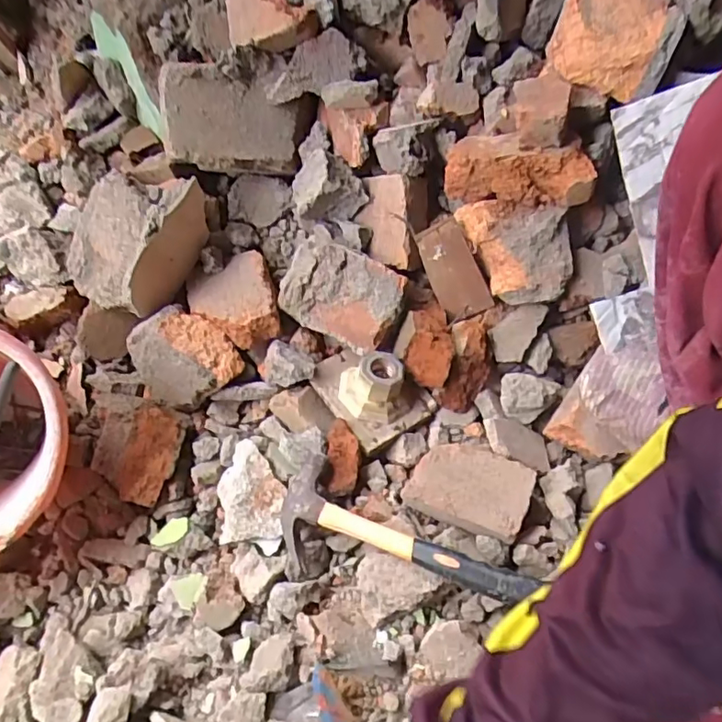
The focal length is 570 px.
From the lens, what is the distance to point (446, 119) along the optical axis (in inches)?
26.88

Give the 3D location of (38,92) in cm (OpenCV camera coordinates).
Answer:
(-48.4, -40.3, 85.1)

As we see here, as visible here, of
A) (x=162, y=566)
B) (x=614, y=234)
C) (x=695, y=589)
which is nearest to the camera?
(x=695, y=589)

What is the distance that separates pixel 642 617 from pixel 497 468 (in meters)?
0.331

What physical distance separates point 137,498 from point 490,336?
17.76 inches

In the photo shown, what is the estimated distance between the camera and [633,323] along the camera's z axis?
2.164 ft

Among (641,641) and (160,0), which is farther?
(160,0)

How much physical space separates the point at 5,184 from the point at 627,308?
820 millimetres

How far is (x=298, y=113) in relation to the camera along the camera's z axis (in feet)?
2.355

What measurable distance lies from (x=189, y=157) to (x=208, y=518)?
16.91 inches

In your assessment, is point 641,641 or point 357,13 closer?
point 641,641

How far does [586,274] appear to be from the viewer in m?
0.693

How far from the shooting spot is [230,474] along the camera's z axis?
667 millimetres

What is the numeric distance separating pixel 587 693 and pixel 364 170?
1.986 ft

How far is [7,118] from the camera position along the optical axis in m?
0.875

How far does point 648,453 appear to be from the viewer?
31.0 centimetres

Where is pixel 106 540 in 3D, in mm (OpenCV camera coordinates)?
(-295, 208, 657)

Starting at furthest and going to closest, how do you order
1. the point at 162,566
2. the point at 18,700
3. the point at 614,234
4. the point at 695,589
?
the point at 614,234 → the point at 162,566 → the point at 18,700 → the point at 695,589

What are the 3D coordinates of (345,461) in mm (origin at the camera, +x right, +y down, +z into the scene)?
(-17, 113, 638)

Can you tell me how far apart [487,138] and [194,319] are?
419 mm

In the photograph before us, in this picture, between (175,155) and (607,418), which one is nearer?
(607,418)

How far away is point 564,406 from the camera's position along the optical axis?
65.8 cm

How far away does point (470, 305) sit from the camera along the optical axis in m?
0.706
